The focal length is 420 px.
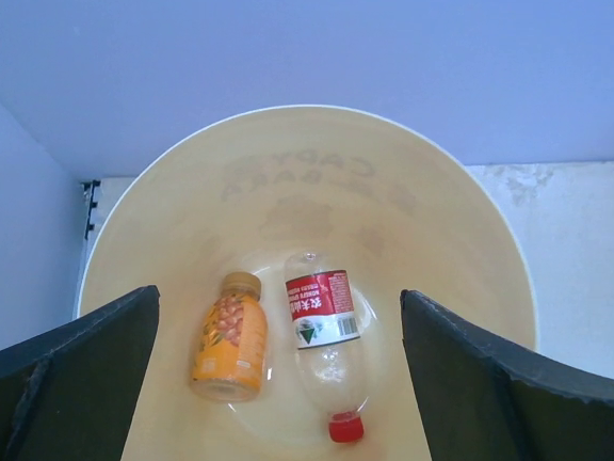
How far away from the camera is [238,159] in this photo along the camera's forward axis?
0.932ft

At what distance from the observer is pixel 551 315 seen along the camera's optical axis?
1.527 ft

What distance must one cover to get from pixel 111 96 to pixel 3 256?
17.6 centimetres

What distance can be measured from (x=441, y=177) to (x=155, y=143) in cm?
32.3

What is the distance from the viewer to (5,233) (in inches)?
14.73

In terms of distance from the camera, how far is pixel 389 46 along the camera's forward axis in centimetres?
35.3

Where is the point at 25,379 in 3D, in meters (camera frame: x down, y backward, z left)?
(0.027, -0.074, 0.051)

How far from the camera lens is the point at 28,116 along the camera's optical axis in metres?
0.40

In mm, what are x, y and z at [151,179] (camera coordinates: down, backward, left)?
(-29, -237, 89)

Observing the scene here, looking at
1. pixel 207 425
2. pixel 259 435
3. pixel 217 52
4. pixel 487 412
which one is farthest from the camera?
pixel 259 435

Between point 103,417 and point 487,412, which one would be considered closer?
point 487,412

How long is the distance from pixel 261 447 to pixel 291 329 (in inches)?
4.50

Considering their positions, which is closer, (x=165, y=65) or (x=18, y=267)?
(x=165, y=65)

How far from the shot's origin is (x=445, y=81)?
395 mm

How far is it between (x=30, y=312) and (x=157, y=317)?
0.34 meters

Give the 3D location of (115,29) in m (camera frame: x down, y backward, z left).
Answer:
(-0.157, -0.318, 0.150)

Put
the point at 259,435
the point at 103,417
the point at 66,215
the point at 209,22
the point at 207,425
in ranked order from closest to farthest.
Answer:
the point at 103,417 < the point at 209,22 < the point at 207,425 < the point at 259,435 < the point at 66,215

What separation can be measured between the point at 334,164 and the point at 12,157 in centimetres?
31.4

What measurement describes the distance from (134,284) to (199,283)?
0.445ft

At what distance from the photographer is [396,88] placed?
0.40 m

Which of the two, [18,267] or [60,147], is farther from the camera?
[60,147]

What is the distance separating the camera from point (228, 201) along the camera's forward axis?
325mm

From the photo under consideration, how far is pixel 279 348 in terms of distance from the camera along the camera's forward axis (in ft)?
1.40
